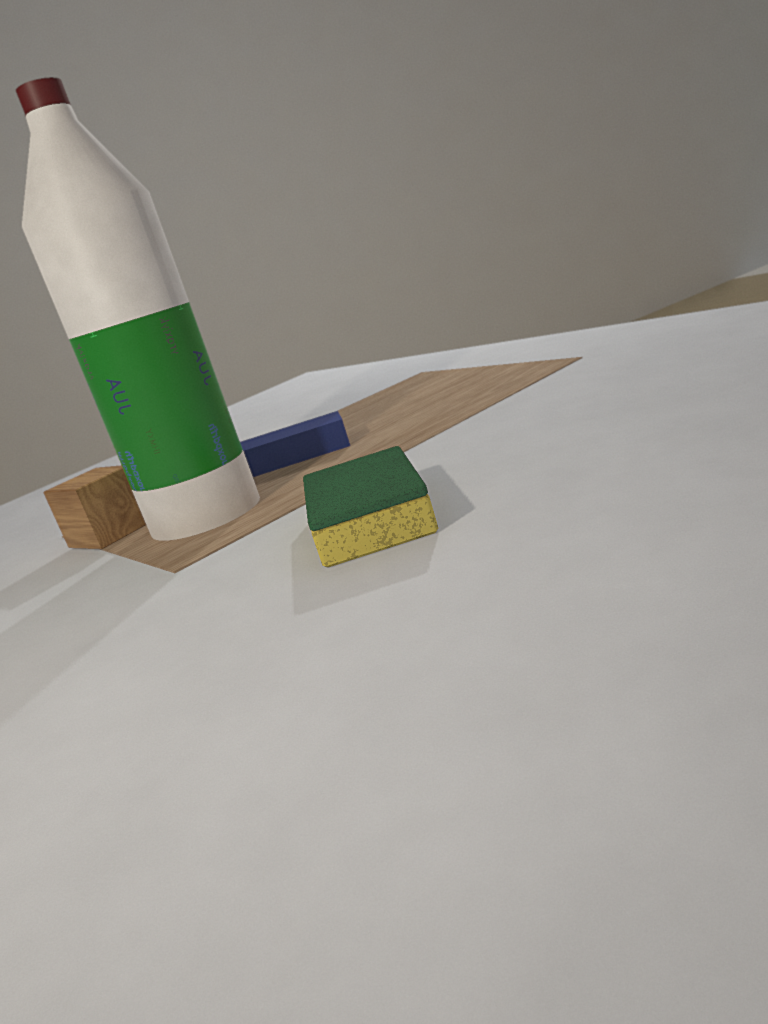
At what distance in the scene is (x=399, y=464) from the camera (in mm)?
481

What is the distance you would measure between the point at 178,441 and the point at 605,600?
0.339 metres

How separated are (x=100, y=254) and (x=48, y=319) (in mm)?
2758

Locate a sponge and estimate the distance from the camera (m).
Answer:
(367, 506), 0.426 m

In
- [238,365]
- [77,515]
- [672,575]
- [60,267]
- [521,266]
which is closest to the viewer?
[672,575]

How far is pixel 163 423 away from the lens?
540mm

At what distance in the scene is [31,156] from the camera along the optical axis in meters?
0.507

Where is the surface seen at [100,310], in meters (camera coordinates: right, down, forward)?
(-0.187, -0.133, 0.514)

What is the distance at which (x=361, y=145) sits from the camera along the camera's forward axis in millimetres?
3450

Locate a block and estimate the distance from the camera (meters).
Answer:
(295, 443), 0.677 meters

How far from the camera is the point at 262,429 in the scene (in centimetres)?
89.0

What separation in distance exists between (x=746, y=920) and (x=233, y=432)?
479mm

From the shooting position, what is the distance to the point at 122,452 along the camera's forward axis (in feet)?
1.832

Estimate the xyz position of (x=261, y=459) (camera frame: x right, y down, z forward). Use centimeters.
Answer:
(-10.7, -4.6, 67.7)

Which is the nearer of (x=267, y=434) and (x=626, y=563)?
(x=626, y=563)

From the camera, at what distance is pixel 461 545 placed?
16.19 inches

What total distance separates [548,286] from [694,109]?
1.405 meters

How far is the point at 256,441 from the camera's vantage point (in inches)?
27.33

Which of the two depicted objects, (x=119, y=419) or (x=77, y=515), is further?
(x=77, y=515)
